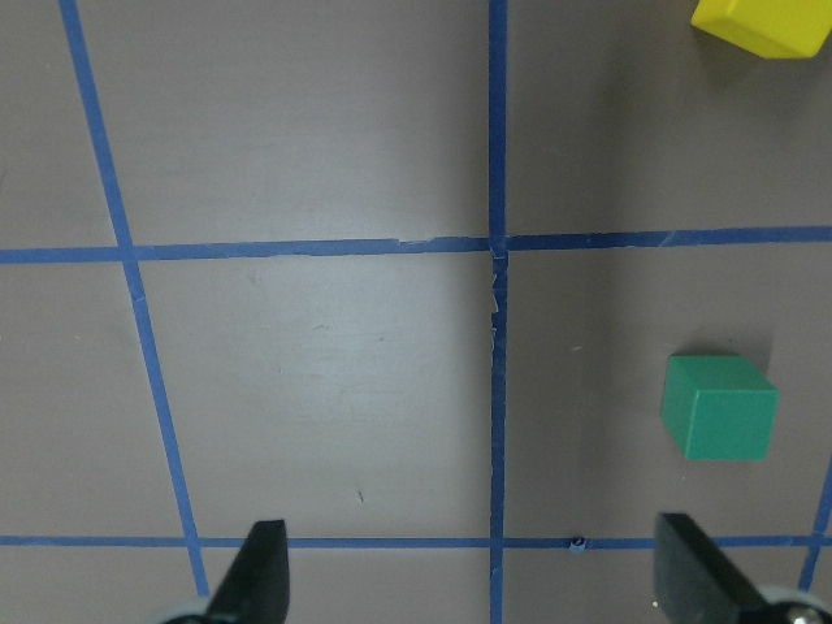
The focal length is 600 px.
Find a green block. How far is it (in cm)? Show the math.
Location: (720, 403)
Edges: (719, 460), (721, 357)
Apparent size = √((721 − 719)² + (460 − 357)²) = 103 px
True size ≈ 6.5 cm
Depth = focal length × true size / apparent size = 600 × 6.5 / 103 = 37.9 cm
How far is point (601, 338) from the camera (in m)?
0.400
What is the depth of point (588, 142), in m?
0.354
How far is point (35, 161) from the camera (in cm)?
37.3
